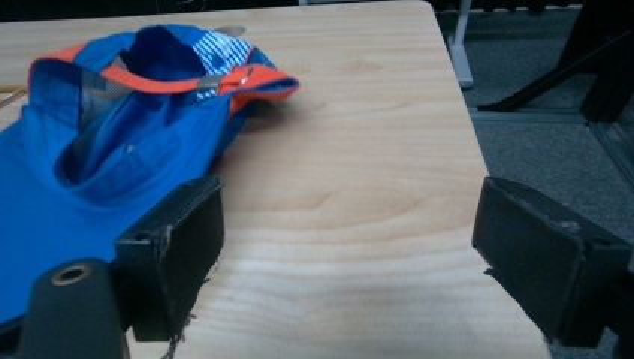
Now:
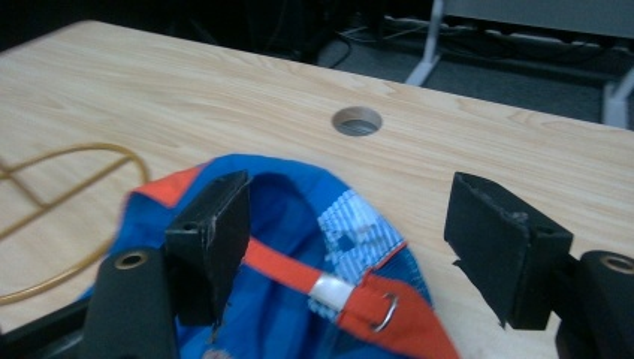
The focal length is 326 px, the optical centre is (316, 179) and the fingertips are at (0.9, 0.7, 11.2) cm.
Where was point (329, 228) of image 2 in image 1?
[202, 51]
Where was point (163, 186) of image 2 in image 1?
[71, 50]
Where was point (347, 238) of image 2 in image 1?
[217, 56]
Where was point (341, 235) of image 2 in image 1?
[212, 55]
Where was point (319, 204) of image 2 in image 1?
[192, 41]
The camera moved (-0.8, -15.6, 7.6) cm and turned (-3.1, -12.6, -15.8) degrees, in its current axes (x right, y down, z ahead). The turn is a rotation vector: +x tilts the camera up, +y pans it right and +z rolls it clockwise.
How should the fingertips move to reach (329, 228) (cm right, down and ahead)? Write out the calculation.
Same point in image 1: (202, 51)
Lens distortion: small
Without the rotation = (202, 51) rotated by (3.1, 12.6, 15.8) degrees = (315, 19)
Shift in y = 19 - 228 = -209 px
Pixels from centre = 19 - 179 = -160 px
Depth = (focal length * move down - pixels from centre * move ahead) / shift = (326 * (-15.6) - (-160) * 7.6) / (-209) = (-5085.6 - (-1216)) / (-209) = -3869.6 / (-209) = 18.5 cm
Right of the camera = (x - centre x) * depth / focal length = (329 - 316) * 18.5 / 326 = 0.7 cm
Down from the camera = (y - centre y) * depth / focal length = (228 - 179) * 18.5 / 326 = 2.8 cm
Offset = (right, down, depth) - fingertips = (0.7, 2.8, 18.5) - (0.9, 0.7, 11.2) = (-0.2, 2.1, 7.3) cm
Between the fingers? no
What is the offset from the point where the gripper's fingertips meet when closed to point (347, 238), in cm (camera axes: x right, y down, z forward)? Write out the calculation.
Same point in image 1: (217, 56)
Lens distortion: small
Without the rotation = (217, 56) rotated by (3.1, 12.6, 15.8) degrees = (328, 27)
Shift in y = 27 - 238 = -211 px
Pixels from centre = 27 - 179 = -152 px
Depth = (focal length * move down - pixels from centre * move ahead) / shift = (326 * (-15.6) - (-152) * 7.6) / (-211) = (-5085.6 - (-1155.2)) / (-211) = -3930.4 / (-211) = 18.6 cm
Right of the camera = (x - centre x) * depth / focal length = (347 - 316) * 18.6 / 326 = 1.8 cm
Down from the camera = (y - centre y) * depth / focal length = (238 - 179) * 18.6 / 326 = 3.4 cm
Offset = (right, down, depth) - fingertips = (1.8, 3.4, 18.6) - (0.9, 0.7, 11.2) = (0.9, 2.7, 7.4) cm
Between the fingers? no
